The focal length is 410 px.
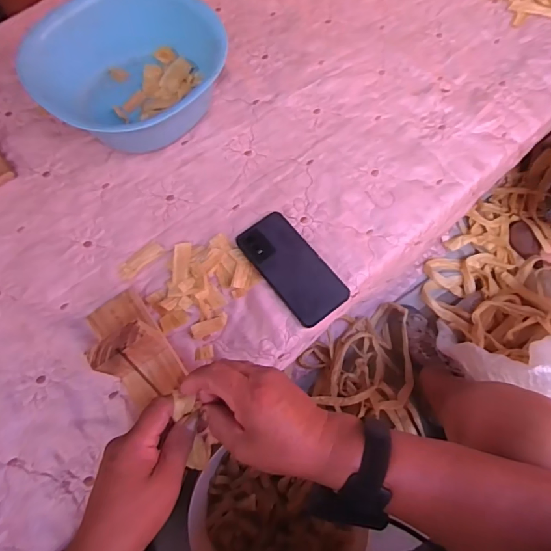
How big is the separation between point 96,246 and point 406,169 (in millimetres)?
471

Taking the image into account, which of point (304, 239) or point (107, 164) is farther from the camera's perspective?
point (107, 164)

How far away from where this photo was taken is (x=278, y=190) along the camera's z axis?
2.020 ft

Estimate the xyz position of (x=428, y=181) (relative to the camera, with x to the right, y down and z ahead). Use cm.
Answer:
(22.9, -14.0, 61.6)

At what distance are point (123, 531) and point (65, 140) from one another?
1.893 feet

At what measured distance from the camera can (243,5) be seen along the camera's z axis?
76.9 centimetres

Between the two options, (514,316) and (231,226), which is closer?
(231,226)

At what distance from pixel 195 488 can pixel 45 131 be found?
59.2cm

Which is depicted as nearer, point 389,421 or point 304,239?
point 304,239

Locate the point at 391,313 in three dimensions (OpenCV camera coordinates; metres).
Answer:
(0.258, 0.085, 0.907)

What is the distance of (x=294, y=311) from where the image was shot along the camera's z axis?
55.0 cm

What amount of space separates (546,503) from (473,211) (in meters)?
0.81

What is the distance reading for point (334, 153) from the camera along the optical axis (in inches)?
25.18

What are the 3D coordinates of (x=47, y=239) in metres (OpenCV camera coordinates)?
(-0.329, -0.052, 0.614)

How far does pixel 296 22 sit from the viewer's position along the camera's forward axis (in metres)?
0.75

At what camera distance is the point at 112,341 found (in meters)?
0.45

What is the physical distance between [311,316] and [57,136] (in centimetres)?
48.9

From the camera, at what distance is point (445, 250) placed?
972mm

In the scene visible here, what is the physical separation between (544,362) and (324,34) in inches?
25.58

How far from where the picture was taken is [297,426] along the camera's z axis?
33.8cm

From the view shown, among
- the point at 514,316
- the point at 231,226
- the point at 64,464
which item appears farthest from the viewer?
the point at 514,316

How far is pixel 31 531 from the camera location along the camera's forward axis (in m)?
0.48

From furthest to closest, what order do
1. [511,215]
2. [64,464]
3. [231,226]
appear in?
[511,215]
[231,226]
[64,464]
